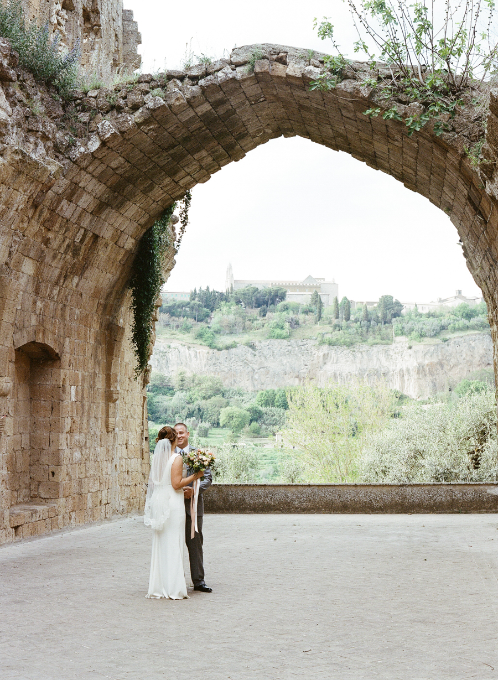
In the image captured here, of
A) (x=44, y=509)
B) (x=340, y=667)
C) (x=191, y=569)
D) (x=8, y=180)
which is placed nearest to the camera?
(x=340, y=667)

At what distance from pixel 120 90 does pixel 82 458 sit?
18.7 ft

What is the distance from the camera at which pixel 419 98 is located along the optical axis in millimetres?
8047

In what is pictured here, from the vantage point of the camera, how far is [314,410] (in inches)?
1435

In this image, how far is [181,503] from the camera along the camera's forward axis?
5656mm

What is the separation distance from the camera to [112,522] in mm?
11398

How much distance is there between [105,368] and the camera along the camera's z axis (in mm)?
11508

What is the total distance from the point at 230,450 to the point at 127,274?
1976cm

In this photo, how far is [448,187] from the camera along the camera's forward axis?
902cm

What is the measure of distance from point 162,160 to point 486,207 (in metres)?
4.90

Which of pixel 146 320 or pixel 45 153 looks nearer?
pixel 45 153

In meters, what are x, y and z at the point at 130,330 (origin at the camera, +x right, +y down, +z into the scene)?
(-2.32, -0.20, 12.66)

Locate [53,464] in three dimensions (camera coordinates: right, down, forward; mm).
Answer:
(-2938, 1875, 9695)

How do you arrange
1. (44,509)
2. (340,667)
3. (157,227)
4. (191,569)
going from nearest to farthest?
(340,667) < (191,569) < (44,509) < (157,227)

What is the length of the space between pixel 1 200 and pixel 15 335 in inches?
75.2

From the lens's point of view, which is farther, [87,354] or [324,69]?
[87,354]

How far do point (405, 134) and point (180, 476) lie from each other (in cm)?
558

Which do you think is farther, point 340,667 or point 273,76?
point 273,76

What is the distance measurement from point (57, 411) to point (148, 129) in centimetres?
440

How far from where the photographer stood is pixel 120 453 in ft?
39.8

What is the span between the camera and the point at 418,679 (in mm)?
3354

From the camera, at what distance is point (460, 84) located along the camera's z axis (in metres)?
7.94

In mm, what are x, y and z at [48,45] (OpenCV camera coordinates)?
(-2795, -4102, 8969)
